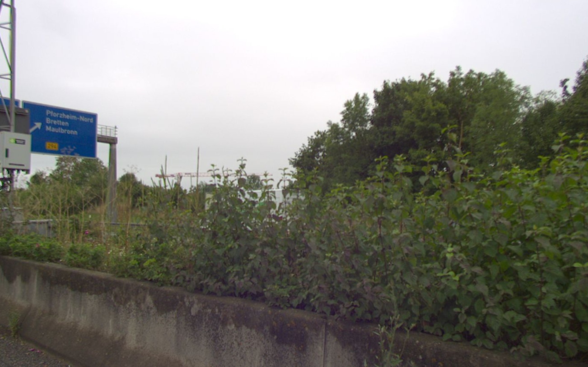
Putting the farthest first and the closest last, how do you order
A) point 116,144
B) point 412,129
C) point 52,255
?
point 116,144, point 412,129, point 52,255

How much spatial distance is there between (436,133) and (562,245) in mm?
29832

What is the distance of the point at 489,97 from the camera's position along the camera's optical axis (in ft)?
99.6

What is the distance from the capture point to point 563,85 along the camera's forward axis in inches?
1225

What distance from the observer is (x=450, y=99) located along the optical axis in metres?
35.0

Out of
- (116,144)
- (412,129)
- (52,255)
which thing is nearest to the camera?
(52,255)

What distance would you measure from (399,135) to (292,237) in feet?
99.5

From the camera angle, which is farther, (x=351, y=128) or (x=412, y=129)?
(x=351, y=128)

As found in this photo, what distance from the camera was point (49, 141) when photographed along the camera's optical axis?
38373 mm

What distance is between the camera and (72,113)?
40.3m

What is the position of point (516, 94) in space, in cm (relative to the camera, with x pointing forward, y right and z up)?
(2751, 1305, 507)

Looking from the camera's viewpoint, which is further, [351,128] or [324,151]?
[324,151]

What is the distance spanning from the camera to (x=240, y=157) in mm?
3734

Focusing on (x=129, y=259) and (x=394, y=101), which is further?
(x=394, y=101)

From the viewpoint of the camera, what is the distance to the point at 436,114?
31.1 meters

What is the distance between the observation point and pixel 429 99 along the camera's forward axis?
30.9 m

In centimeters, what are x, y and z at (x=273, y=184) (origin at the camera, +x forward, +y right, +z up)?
(350, -16, -1)

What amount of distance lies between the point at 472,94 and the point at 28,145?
2927 cm

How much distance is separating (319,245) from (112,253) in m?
3.03

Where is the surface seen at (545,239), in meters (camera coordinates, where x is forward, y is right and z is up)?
(2.23, 1.20, -0.26)

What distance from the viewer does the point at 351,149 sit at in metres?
36.1

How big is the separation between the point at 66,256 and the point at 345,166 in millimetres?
31411

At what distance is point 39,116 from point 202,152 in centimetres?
4046
